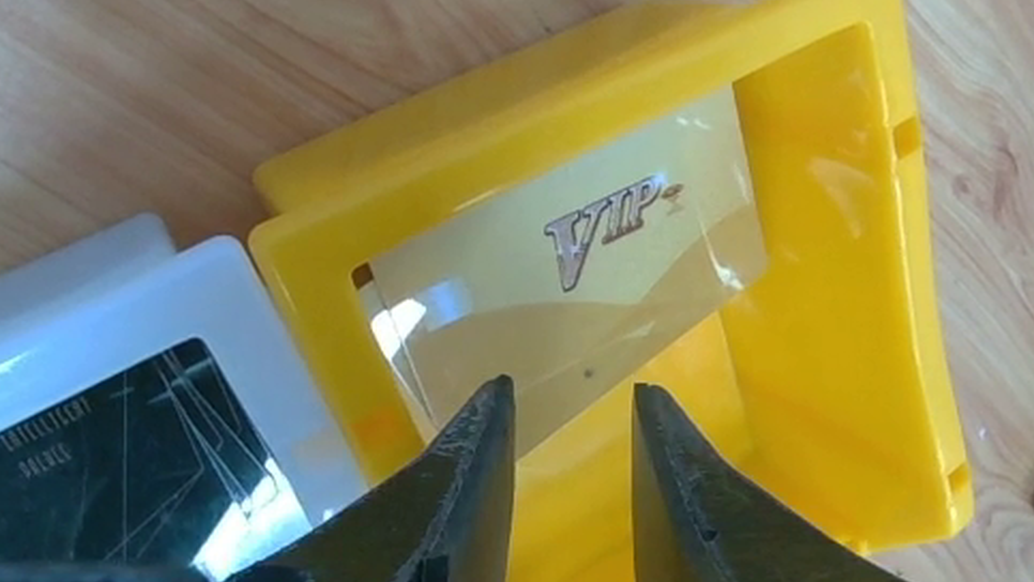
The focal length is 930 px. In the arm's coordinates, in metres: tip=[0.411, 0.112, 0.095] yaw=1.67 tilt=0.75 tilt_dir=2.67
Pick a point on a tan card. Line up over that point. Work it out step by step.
Tan card: at (542, 292)
Going straight down, the gripper lands at: (476, 328)
Offset right in the image ≈ 0.015 m
Offset up in the image ≈ 0.006 m
Image right, in the arm's axes = (cos(yaw), sin(yaw)) = (cos(1.67), sin(1.67)) = (-0.099, 0.995)
Image up, in the arm's axes = (-sin(yaw), cos(yaw)) = (-0.995, -0.099)
Move = offset right × image right + offset up × image up = 0.015 × (-0.099, 0.995) + 0.006 × (-0.995, -0.099) = (-0.007, 0.014) m
Goal = tip + move = (0.411, 0.112) + (-0.007, 0.014) = (0.404, 0.126) m
Distance to move = √((-0.007)² + 0.014²) = 0.016 m
Lined up already (within 0.02 m)? 0.016 < 0.02, so yes
